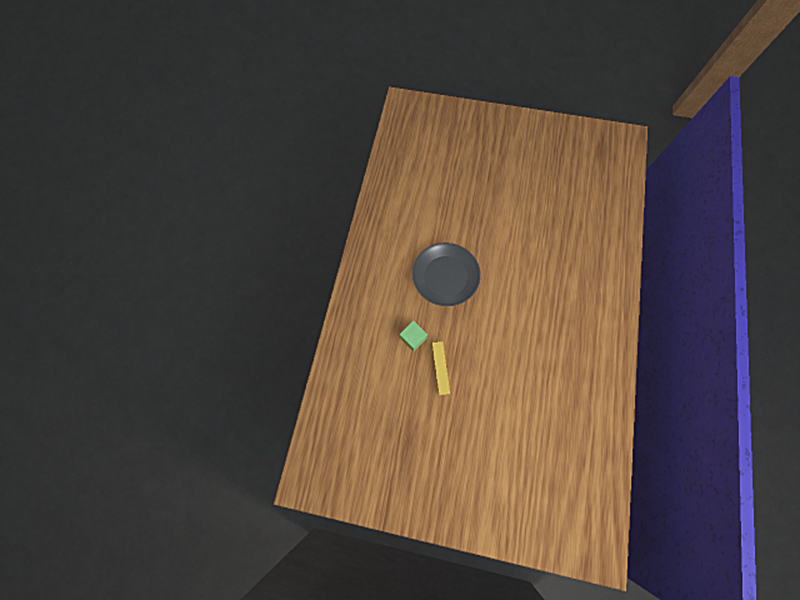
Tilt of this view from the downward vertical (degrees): 18°
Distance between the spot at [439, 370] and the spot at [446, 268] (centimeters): 24.8 centimetres
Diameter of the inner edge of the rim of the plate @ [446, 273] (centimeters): 15.4 centimetres
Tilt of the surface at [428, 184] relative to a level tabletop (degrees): 0°
